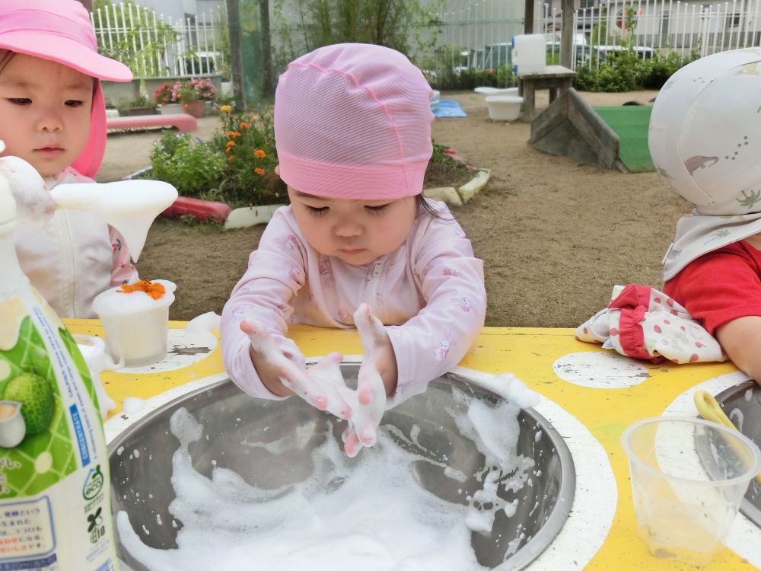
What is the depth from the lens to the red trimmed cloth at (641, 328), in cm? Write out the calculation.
Edges: (595, 313), (726, 359)
Real size parallel to the image plane ≈ 25.4 cm
Size in the image = √((726 − 595)² + (359 − 313)²) = 139 px
Focal length ≈ 700 px
Distance = focal length × real size ÷ size in the image = 700 × 25.4 ÷ 139 = 127.9 cm
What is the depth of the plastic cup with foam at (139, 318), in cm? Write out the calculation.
Edges: (138, 280), (138, 366)
Real size parallel to the image plane ≈ 16.2 cm
Size in the image = 366 − 280 = 86 px
Distance = focal length × real size ÷ size in the image = 700 × 16.2 ÷ 86 = 131.9 cm
